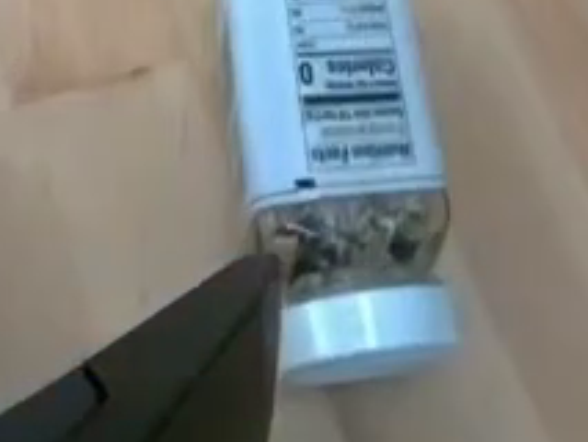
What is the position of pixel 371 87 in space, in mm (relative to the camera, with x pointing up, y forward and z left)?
(29, 192, -17)

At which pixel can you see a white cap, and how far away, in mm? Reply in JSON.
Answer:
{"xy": [363, 327], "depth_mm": 177}

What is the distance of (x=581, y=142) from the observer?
24.3 cm

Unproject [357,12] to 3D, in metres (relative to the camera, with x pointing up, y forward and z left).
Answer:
(0.047, 0.197, -0.014)

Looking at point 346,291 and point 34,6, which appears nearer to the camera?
point 346,291

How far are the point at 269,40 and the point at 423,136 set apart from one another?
39 millimetres

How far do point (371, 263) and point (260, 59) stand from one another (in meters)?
0.05

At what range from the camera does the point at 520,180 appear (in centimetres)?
23.8

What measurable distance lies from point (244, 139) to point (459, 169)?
0.231 ft

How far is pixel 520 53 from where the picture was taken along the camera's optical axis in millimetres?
248

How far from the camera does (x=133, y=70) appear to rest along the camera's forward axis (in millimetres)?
231

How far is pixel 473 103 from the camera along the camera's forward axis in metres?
0.24

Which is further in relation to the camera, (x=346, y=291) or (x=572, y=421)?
(x=572, y=421)

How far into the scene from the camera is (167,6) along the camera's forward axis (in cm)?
23.7

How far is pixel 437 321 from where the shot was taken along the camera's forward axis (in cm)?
18.2

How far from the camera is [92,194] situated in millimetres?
221

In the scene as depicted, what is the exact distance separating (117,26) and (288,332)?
10.0 centimetres
